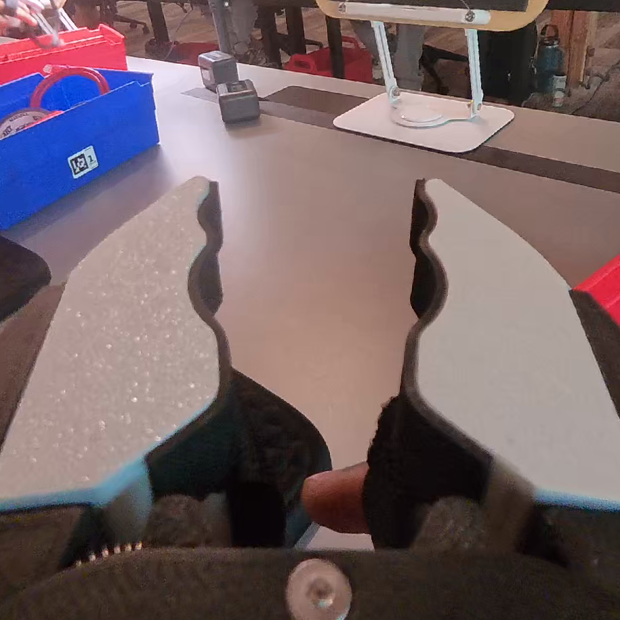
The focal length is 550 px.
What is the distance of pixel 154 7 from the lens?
3.332 meters

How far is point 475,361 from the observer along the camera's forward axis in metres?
0.081

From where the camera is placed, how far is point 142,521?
0.072m

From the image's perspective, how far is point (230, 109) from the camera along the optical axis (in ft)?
2.621

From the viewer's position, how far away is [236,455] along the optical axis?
0.348 meters

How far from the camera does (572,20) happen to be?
8.028 feet

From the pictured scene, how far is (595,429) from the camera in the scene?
73 mm

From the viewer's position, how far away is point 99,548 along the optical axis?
70 millimetres

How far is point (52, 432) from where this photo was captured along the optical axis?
2.85 inches

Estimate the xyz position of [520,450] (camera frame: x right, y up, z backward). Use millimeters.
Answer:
(26, -16, -70)
